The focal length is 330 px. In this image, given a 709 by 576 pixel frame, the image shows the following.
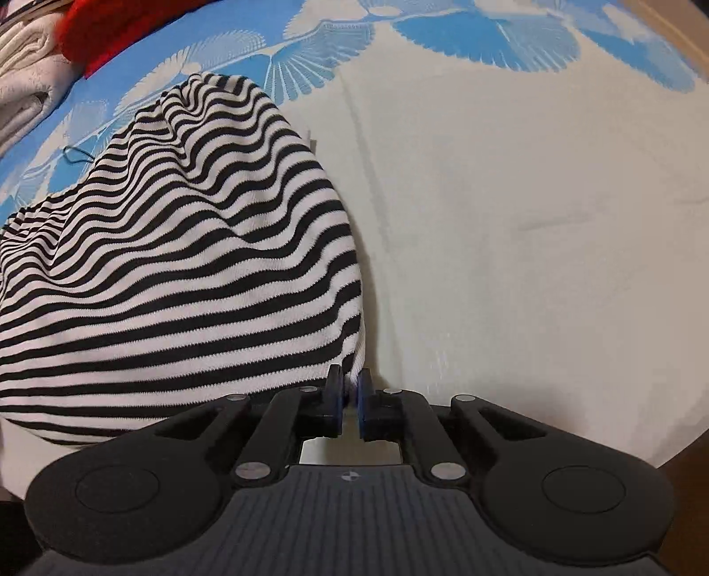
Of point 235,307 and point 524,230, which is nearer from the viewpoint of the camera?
point 235,307

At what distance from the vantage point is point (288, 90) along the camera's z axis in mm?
289

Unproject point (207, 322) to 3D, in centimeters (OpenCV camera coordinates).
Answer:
(-7.6, 1.3, 16.4)

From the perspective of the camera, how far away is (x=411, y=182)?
225 mm

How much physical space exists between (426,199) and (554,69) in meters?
0.258

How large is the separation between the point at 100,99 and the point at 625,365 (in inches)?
33.18

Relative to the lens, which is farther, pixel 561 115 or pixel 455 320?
pixel 561 115

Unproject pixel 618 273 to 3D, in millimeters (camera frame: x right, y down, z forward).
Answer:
(190, -17, 179)

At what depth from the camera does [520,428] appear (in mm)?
72

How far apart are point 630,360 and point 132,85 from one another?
0.752 metres

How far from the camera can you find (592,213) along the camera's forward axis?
19.6 cm

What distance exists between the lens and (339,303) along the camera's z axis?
0.530ft

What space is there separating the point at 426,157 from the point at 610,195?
0.518 ft

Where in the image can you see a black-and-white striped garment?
(177, 247)

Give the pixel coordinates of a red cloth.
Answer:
(115,26)

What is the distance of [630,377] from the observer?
0.515 ft

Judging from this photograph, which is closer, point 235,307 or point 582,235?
point 235,307

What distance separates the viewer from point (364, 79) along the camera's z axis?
0.275 metres

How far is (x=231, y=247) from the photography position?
7.16 inches
